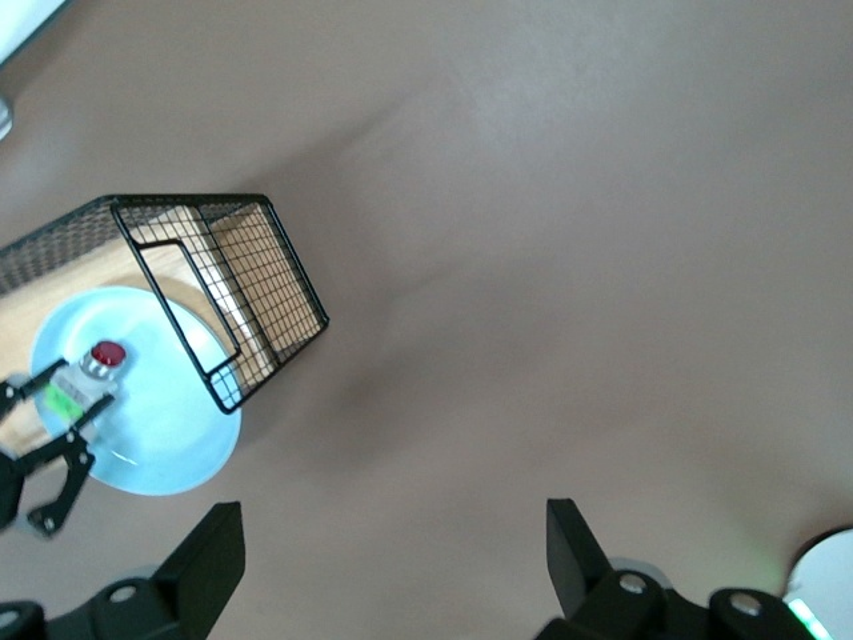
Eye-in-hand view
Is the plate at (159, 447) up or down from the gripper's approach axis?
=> down
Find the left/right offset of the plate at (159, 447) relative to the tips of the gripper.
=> 22.7 cm left
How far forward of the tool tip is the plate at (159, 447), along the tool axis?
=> 28.6 cm
